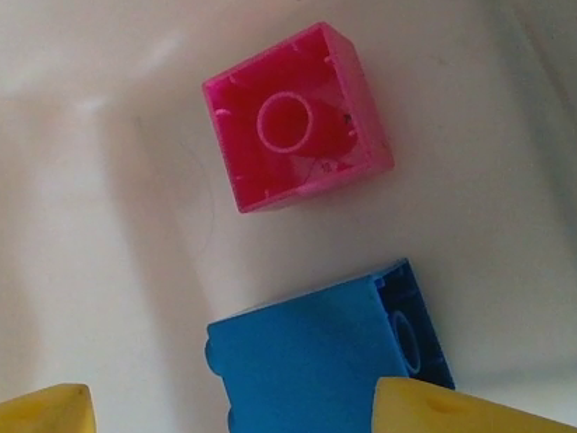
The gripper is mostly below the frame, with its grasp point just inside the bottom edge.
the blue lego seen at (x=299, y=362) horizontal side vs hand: right
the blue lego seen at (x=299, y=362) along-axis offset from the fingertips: 0.022 m
